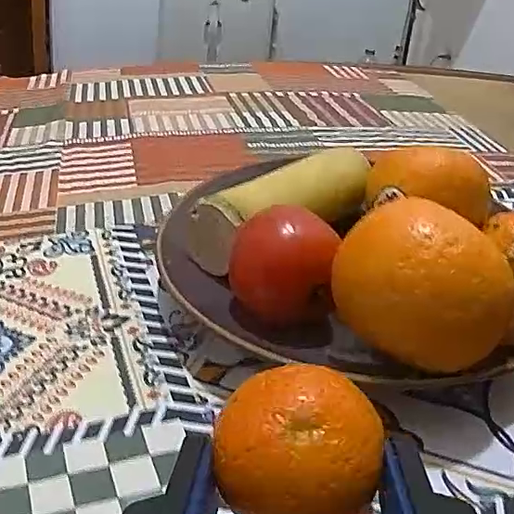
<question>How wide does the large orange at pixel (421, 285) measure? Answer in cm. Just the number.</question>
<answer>6.4</answer>
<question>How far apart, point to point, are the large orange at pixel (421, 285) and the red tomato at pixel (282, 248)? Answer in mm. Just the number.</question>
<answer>60</answer>
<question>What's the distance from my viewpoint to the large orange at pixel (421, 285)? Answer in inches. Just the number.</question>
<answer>6.9</answer>
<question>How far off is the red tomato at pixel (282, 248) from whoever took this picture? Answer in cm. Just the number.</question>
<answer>21.3</answer>
